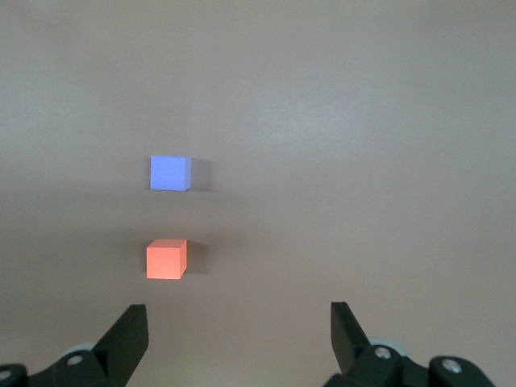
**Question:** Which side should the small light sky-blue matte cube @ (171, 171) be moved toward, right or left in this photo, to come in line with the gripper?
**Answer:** right

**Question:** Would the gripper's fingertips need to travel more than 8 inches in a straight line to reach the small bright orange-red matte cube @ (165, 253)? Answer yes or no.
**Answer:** yes

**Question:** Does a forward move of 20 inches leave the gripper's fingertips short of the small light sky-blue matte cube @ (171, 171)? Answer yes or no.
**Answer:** no

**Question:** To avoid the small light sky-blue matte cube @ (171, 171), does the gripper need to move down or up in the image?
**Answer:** down

